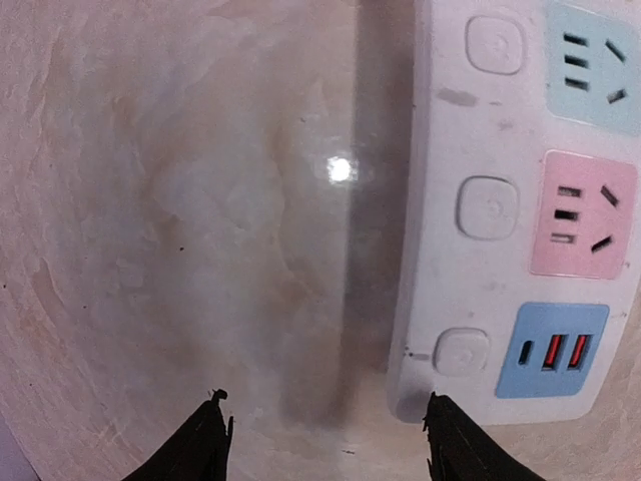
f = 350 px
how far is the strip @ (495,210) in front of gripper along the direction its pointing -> About 14 millimetres, forward only.
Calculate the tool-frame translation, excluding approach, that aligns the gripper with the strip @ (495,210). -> Go 42 millimetres to the right and 58 millimetres up.
